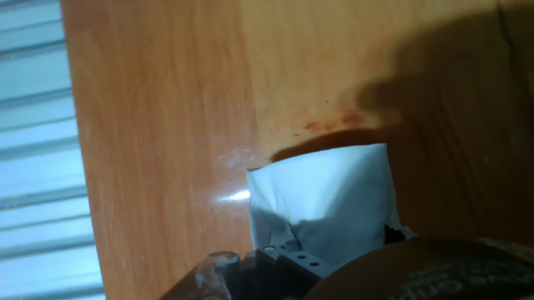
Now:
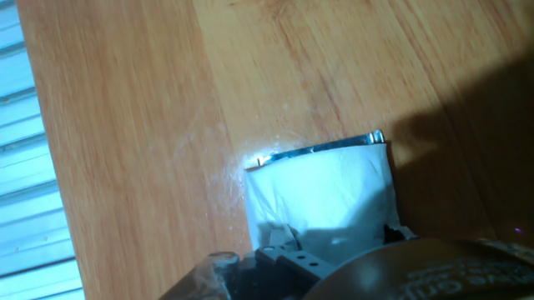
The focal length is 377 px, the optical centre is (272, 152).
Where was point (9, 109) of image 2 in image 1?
[57, 205]
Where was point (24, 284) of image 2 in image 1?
out of view
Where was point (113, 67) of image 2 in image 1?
[171, 179]
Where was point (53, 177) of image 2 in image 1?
[99, 278]
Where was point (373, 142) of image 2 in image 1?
hidden
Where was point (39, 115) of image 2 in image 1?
[89, 215]
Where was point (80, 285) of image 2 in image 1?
out of view
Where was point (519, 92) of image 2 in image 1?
out of view
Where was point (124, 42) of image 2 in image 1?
[185, 156]
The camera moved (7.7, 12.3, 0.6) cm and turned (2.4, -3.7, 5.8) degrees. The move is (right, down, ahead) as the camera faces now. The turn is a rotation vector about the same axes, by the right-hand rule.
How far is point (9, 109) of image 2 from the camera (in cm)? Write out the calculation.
Match in image 1: (57, 205)
Lens distortion: small
Corrected for the turn = (57, 205) rotated by (-2.4, 3.7, -5.8) degrees = (94, 239)
Disparity in y = 239 - 109 = 130 px
Pixels from centre = 239 - 152 = 87 px
Depth = (focal length * move down - pixels from centre * move ahead) / disparity = (377 * 12.3 - 87 * 0.6) / 130 = (4637.1 - 52.2) / 130 = 4584.9 / 130 = 35.3 cm
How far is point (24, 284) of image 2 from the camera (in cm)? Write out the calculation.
Match in image 1: out of view, so can't triangulate
Depth ~ 34.9 cm
